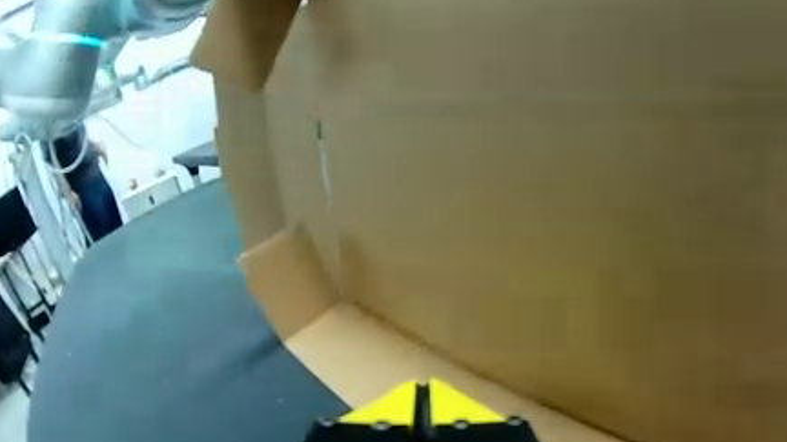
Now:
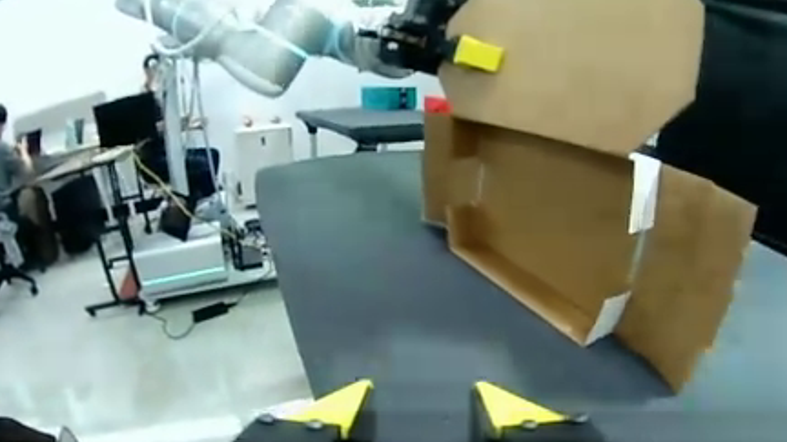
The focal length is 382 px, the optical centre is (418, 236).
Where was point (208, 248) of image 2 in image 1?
hidden
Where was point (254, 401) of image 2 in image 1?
out of view
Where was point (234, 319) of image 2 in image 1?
hidden
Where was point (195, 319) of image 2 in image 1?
hidden
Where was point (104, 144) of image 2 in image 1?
out of view
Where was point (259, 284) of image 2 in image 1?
hidden
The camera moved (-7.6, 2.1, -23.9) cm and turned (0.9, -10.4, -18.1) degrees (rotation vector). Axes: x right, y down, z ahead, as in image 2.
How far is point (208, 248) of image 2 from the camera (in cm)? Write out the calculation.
Same point in image 1: hidden, so can't triangulate
Depth ≈ 147.6 cm
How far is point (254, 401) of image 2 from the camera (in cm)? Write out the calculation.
Same point in image 1: out of view, so can't triangulate
Depth ≈ 109.9 cm
